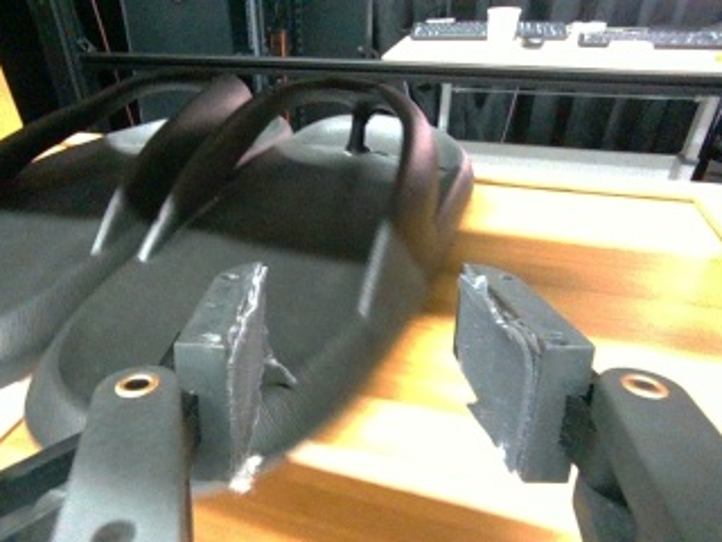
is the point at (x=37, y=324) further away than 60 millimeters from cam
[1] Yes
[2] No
1
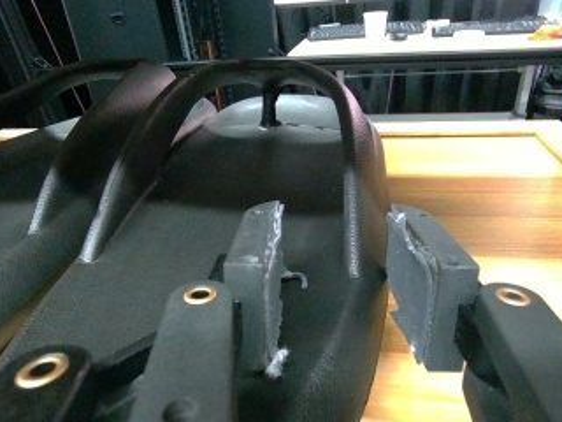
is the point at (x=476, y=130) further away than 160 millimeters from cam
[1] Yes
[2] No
1
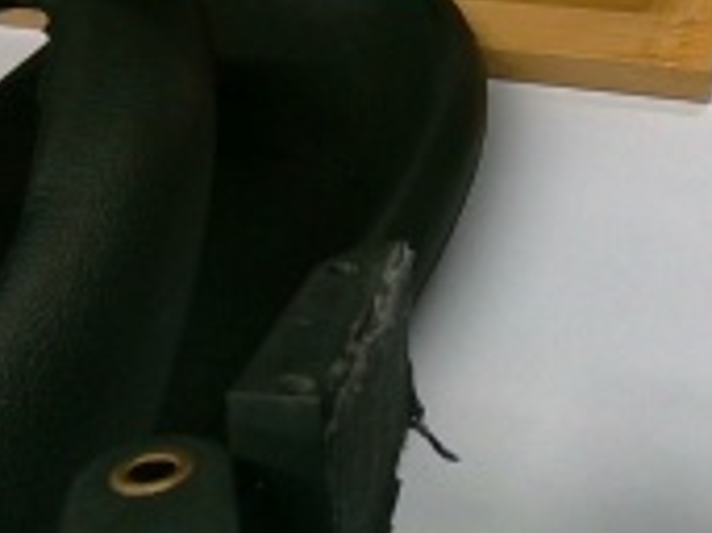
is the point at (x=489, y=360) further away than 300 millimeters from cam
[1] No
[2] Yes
1
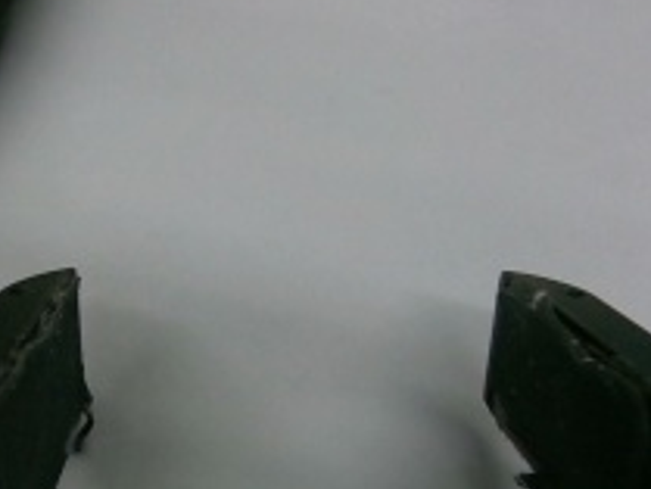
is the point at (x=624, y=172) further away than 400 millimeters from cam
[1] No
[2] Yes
1
